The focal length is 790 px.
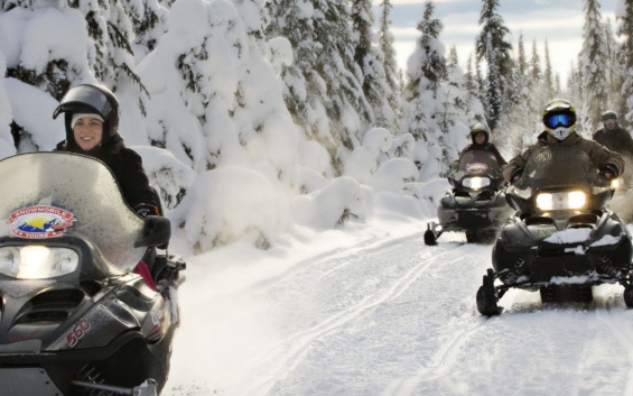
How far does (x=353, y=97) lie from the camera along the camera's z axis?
32543 mm

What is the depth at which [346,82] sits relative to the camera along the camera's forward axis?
1257 inches

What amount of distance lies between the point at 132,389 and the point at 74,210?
3.52 ft

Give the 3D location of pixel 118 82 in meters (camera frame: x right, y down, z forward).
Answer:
(-3.35, -1.94, 13.31)

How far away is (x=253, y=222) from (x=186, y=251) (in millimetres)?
1264

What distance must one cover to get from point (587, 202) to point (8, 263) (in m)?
6.03

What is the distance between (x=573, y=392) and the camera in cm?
488

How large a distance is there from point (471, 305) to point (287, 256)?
5811 mm

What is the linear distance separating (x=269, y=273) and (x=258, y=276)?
32 cm

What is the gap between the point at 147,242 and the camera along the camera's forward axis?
4.50 metres

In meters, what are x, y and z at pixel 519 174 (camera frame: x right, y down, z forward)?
(2.29, -0.26, 8.94)

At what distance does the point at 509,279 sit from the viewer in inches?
308

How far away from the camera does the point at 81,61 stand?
1101cm

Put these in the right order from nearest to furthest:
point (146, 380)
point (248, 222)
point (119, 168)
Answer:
point (146, 380), point (119, 168), point (248, 222)

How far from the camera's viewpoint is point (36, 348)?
11.8ft

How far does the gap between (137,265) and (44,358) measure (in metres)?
1.30

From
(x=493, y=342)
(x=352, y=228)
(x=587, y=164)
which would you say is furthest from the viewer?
(x=352, y=228)

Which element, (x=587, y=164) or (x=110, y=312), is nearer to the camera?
(x=110, y=312)

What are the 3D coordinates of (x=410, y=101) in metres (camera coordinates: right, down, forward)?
(4.07, -4.16, 34.38)

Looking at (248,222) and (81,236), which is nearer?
(81,236)

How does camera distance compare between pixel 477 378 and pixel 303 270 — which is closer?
pixel 477 378

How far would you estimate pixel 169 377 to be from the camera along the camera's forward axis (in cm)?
572

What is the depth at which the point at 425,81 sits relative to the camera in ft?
111
